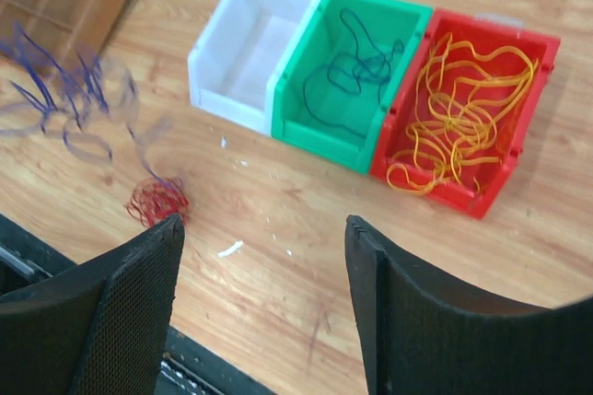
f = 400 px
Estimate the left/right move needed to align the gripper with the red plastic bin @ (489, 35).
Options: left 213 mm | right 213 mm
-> right 213 mm
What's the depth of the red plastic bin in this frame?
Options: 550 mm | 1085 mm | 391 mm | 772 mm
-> 391 mm
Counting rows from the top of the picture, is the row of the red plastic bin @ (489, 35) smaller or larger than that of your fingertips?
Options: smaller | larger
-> smaller
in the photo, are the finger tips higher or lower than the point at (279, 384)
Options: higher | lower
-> higher
